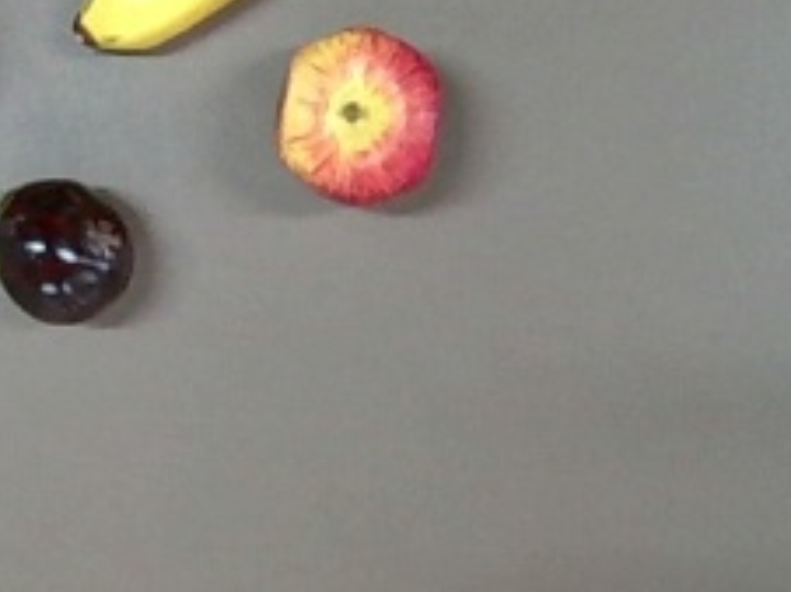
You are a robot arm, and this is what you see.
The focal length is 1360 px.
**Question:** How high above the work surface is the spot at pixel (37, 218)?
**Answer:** Relative to the work surface, the height of the spot at pixel (37, 218) is 1.8in.

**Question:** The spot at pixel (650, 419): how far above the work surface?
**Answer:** The spot at pixel (650, 419) is 0.0in above the work surface.

